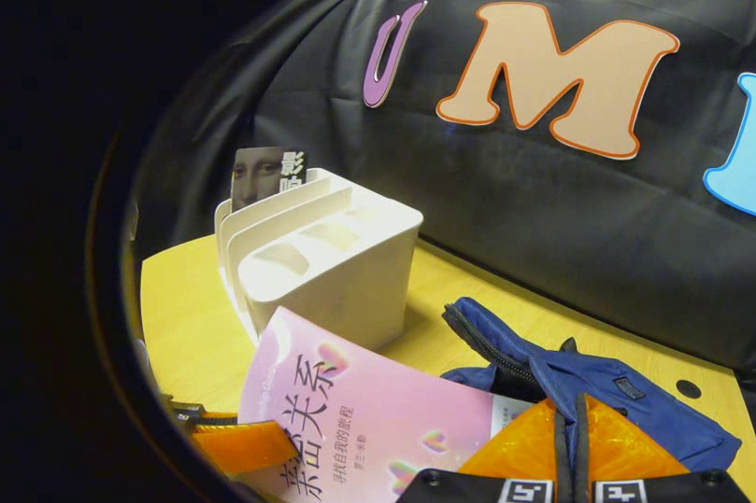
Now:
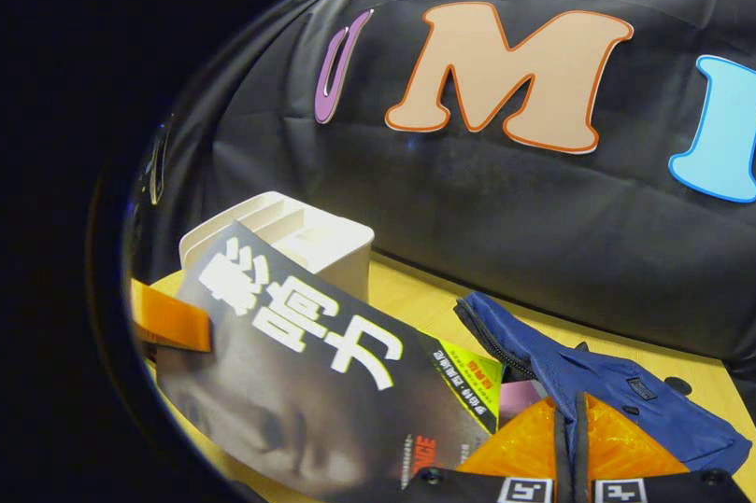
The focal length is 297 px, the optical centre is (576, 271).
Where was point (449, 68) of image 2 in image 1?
[501, 66]
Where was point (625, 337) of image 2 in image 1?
[646, 339]
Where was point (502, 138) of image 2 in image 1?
[547, 138]
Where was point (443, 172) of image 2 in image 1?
[488, 165]
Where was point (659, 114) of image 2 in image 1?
[699, 128]
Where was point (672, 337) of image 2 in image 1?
[689, 342]
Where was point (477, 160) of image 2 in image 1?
[522, 156]
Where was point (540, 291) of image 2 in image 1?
[569, 286]
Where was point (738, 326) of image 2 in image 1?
[753, 338]
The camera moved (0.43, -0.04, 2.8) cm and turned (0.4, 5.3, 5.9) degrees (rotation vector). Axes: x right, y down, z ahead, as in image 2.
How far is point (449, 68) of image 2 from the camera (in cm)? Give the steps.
Same point in image 1: (501, 66)
Lens distortion: too large to triangulate
Depth ≈ 35.4 cm
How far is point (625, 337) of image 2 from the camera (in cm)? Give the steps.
Same point in image 1: (646, 339)
Lens distortion: too large to triangulate
Depth ≈ 60.0 cm
